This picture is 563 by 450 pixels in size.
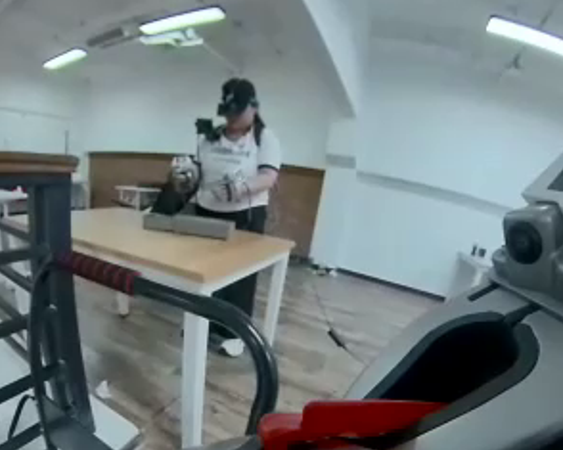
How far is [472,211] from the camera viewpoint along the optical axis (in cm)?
353.7

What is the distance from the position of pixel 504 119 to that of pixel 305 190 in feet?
9.36

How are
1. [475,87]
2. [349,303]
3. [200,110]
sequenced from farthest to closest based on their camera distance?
1. [200,110]
2. [475,87]
3. [349,303]

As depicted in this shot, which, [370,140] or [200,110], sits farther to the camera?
[200,110]

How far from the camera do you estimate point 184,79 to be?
4910 millimetres

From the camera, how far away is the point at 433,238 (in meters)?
3.74

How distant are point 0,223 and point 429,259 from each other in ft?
14.02

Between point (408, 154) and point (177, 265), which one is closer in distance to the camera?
point (177, 265)

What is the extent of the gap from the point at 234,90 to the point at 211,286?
101.2 cm

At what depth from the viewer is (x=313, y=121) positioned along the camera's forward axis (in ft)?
13.87

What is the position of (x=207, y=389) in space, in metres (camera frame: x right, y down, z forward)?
(-0.372, 0.814, 1.268)

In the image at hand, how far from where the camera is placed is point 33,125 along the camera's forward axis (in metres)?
4.67

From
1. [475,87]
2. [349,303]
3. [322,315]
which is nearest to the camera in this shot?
[322,315]

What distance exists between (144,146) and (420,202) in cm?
484.6

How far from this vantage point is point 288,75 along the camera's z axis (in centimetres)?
430.2

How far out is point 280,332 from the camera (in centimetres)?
205.6

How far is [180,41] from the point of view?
11.722 feet

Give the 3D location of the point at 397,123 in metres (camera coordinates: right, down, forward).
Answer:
(1.512, -1.380, 3.777)

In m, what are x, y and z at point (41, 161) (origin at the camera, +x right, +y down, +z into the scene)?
(-0.561, -0.178, 0.583)

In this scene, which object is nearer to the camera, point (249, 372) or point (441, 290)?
point (249, 372)

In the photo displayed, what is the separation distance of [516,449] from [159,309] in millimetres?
2349

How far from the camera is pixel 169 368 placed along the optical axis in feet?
4.53

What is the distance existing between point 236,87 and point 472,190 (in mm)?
3382
